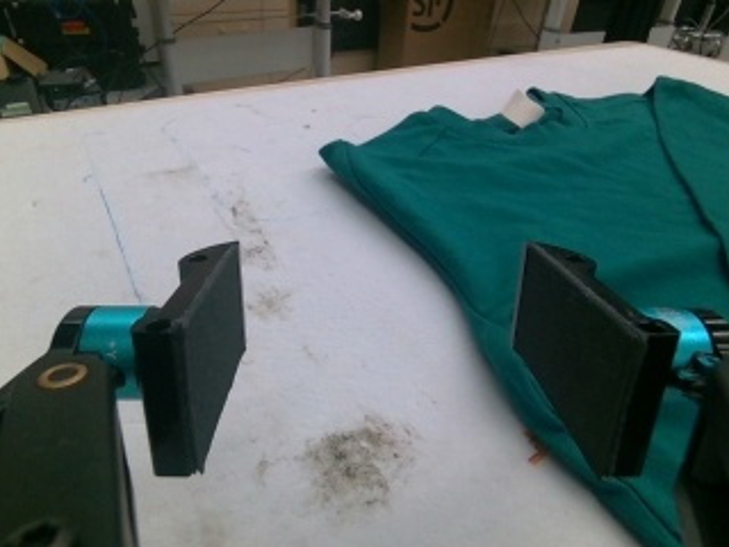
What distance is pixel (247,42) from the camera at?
It's roughly 178.8 centimeters from the lens.
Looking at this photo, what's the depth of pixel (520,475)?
I'd say 14.4 centimeters.
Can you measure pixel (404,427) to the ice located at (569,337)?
I can't spot any ice.
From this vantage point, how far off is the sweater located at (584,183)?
Roughly 29.3 centimeters.
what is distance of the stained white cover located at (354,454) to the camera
It's about 14.5 centimeters away.
